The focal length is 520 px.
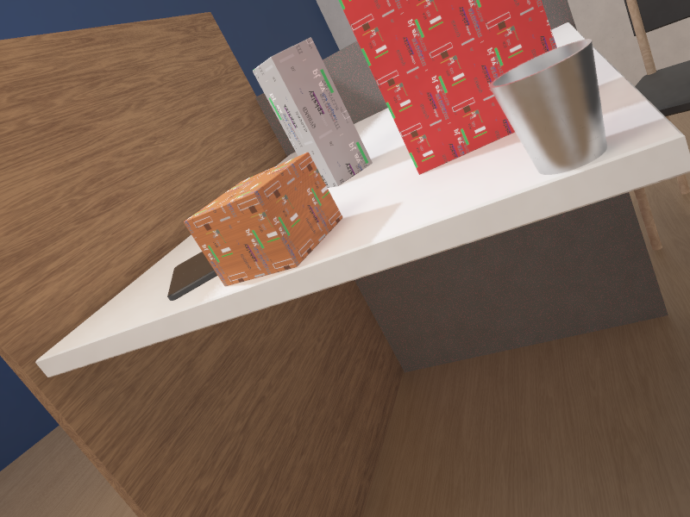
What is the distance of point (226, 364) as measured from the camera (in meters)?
1.026

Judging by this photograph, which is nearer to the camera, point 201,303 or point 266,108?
point 201,303

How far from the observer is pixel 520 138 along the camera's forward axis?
405 millimetres

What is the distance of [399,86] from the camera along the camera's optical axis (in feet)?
1.820

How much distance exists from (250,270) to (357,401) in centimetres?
97.0

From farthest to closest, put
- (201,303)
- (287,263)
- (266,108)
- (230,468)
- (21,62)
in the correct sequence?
(266,108) > (230,468) > (21,62) > (201,303) > (287,263)

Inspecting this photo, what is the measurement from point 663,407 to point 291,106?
1.037m

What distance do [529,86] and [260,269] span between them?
0.991 feet

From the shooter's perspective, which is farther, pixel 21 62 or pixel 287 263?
pixel 21 62

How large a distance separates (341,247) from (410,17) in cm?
24.7

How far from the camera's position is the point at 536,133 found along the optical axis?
0.385 m

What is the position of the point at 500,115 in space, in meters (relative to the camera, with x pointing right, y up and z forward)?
(0.166, 0.153, 0.553)

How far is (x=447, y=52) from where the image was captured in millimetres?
535

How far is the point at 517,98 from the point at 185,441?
0.777m

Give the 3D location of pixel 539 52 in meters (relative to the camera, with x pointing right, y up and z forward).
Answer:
(0.197, 0.208, 0.523)

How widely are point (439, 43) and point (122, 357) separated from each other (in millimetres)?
661

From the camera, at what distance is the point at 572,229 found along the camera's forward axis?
1.348 meters

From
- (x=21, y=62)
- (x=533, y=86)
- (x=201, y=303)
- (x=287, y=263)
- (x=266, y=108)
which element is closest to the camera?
(x=533, y=86)

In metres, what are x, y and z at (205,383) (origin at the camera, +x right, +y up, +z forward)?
(-0.259, -0.234, 0.963)

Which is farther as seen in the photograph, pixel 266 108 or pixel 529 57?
pixel 266 108

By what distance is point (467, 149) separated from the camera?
57.3cm

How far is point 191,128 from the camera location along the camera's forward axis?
45.37 inches

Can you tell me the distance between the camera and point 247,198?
1.594 feet
